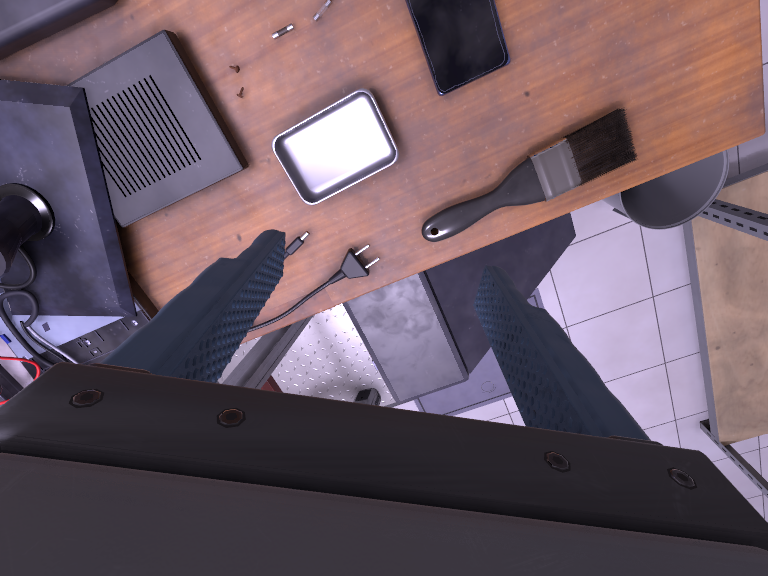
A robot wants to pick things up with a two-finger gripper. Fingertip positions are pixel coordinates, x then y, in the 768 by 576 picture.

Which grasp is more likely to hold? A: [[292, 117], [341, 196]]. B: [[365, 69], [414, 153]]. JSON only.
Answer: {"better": "A", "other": "slips"}

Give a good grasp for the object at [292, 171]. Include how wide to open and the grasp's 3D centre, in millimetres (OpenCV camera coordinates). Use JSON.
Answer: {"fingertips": [[314, 104], [358, 188]], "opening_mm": 90, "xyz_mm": [-47, -141, 408]}

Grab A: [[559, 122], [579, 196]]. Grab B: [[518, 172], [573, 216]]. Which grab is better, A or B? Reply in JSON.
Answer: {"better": "A", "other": "finger_hits_object"}

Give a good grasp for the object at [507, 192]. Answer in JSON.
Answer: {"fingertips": [[507, 155], [528, 213]]}

